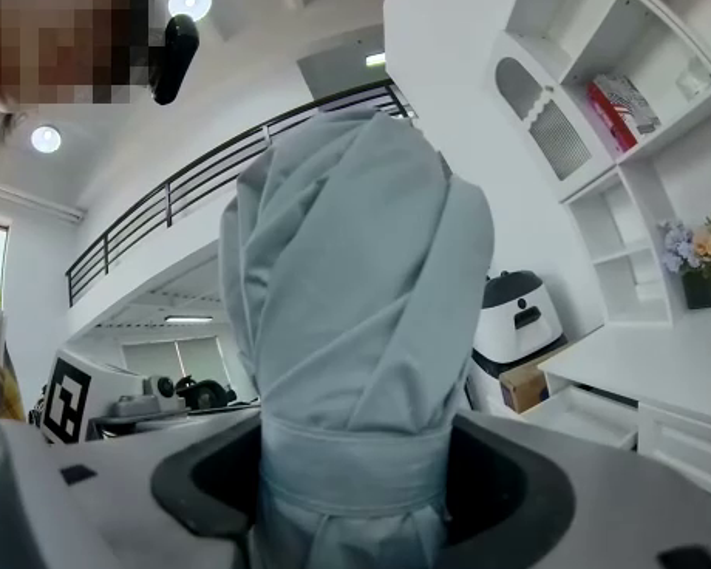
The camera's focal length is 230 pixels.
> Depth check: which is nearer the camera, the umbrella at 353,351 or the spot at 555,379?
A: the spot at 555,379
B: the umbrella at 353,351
B
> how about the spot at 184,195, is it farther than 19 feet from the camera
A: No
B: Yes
A
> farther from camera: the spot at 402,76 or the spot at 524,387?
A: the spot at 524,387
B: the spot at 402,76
B
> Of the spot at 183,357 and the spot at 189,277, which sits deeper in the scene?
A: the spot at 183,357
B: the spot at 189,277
A
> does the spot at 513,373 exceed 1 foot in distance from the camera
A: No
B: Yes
B
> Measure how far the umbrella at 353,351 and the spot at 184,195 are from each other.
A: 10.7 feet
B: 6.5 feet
A
